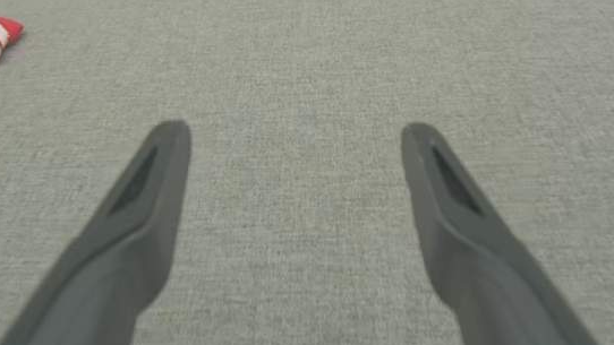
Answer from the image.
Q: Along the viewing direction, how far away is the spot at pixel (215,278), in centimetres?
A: around 18.8 cm
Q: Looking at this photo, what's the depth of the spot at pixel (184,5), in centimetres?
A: around 33.2 cm
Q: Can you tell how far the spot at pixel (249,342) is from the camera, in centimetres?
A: around 17.3 cm
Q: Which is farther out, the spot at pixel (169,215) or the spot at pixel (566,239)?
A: the spot at pixel (566,239)
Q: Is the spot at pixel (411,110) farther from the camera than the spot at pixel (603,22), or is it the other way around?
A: the spot at pixel (603,22)
